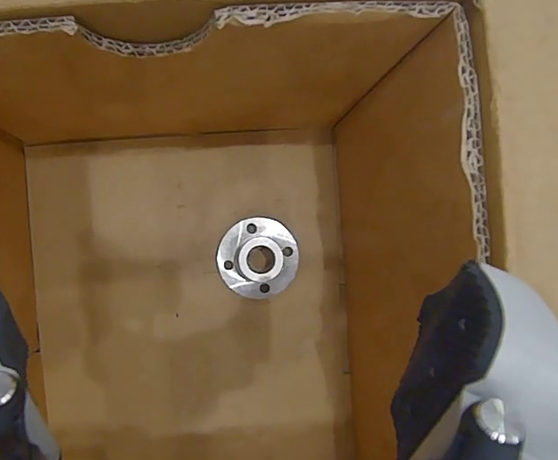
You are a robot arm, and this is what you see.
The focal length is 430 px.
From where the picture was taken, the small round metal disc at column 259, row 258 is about 298 millimeters away.
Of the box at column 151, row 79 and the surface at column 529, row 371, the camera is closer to the surface at column 529, row 371.
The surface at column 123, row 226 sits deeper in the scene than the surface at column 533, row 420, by 207 millimeters.
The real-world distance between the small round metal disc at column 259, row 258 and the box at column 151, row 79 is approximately 143 millimeters.
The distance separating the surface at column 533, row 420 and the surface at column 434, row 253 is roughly 114 millimeters.
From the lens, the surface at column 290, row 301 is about 301 millimeters away.
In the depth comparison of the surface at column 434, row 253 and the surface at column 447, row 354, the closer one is the surface at column 447, row 354.
